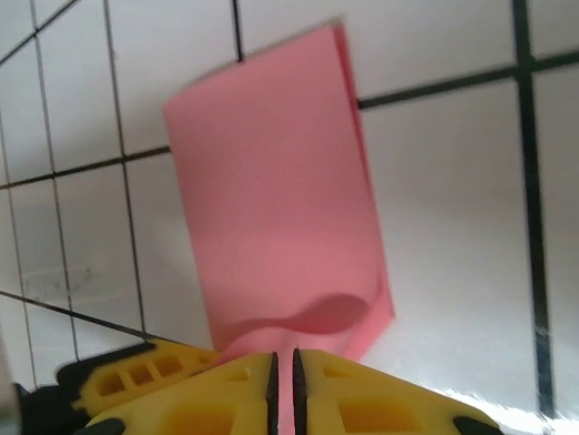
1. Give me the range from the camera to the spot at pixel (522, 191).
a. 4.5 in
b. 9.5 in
a. 4.5 in
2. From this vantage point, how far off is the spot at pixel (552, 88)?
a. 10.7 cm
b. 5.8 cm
a. 10.7 cm
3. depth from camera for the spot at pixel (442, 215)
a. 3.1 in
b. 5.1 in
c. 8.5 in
b. 5.1 in
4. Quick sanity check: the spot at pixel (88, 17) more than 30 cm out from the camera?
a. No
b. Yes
a. No
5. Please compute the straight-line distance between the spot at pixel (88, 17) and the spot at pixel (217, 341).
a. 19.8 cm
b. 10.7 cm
a. 19.8 cm
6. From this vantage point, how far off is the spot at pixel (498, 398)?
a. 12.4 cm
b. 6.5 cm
a. 12.4 cm
